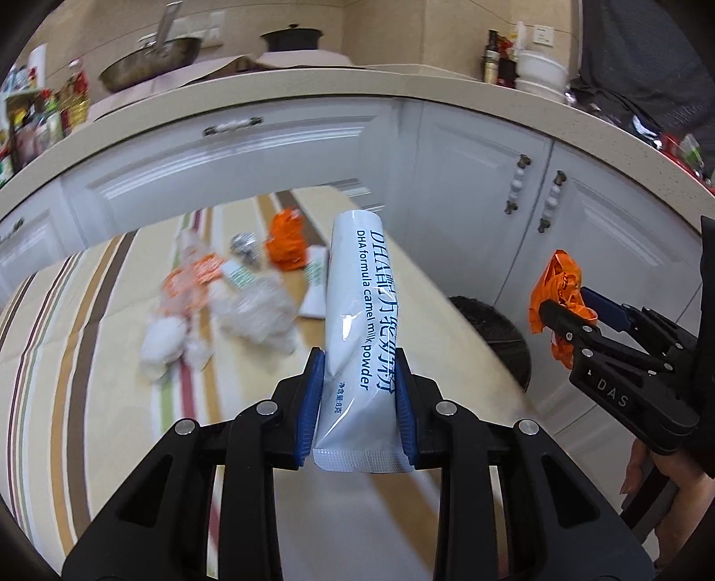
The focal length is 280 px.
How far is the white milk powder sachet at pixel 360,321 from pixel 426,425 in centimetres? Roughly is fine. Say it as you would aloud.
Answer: six centimetres
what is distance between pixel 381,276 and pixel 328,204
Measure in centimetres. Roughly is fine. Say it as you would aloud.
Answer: thirty centimetres
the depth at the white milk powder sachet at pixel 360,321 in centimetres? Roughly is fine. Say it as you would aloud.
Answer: twelve centimetres
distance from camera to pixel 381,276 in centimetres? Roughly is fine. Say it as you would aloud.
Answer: thirteen centimetres
